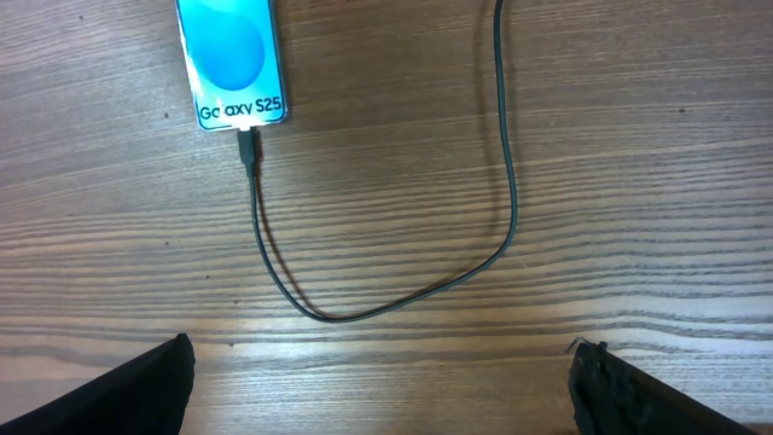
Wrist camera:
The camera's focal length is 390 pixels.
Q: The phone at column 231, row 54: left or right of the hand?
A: left
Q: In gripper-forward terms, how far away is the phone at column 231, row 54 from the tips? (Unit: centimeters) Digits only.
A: 22.3
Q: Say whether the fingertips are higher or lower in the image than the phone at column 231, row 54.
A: lower
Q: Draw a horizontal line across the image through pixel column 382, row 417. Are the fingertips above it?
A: yes
